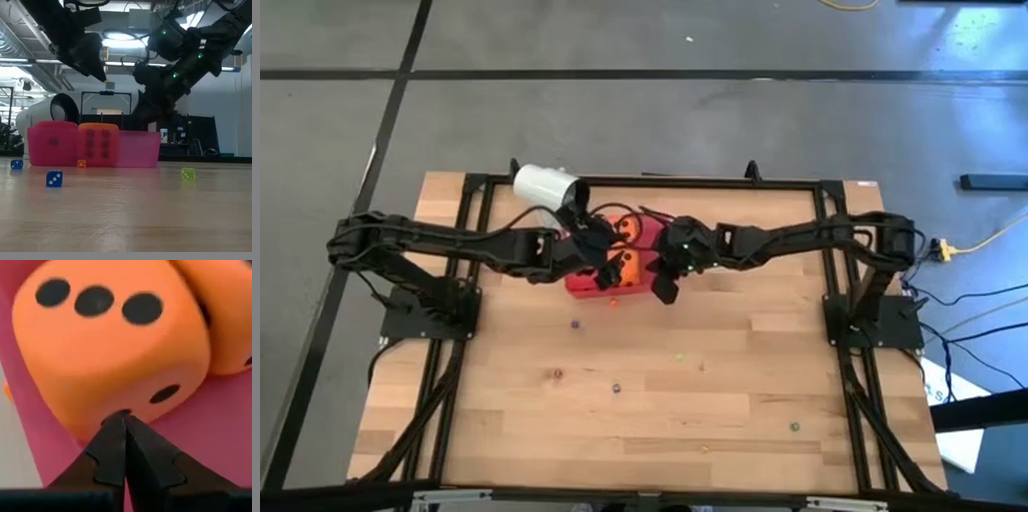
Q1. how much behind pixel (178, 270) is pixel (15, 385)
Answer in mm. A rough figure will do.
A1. 74 millimeters

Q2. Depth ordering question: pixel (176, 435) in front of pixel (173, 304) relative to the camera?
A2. nope

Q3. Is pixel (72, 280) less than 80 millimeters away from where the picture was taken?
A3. nope

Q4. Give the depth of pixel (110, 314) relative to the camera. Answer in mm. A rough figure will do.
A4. 116 millimeters

